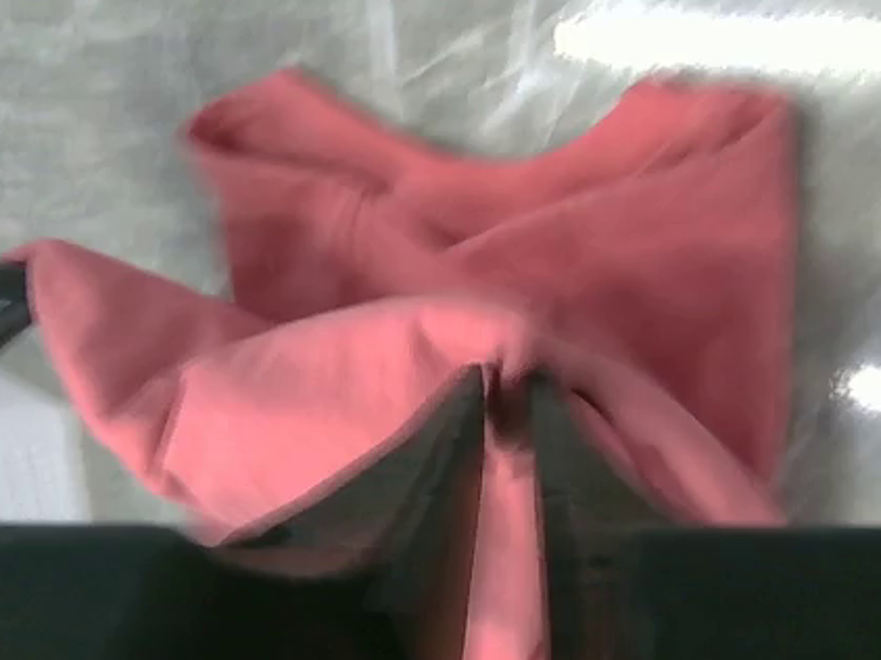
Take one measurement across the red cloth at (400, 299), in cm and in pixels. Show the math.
Actual span ≈ 22.6 cm
Edges: (33, 308), (793, 291)
Span in pixels = √((793 − 33)² + (308 − 291)²) = 760 px
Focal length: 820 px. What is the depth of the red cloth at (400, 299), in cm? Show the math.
Depth = focal length × actual span / span in pixels = 820 × 22.6 / 760 = 24.4 cm
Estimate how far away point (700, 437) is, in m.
0.200
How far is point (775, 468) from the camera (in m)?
0.227
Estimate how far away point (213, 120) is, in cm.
33.2
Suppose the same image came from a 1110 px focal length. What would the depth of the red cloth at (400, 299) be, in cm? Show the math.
Depth = focal length × actual span / span in pixels = 1110 × 22.6 / 760 = 33.0 cm
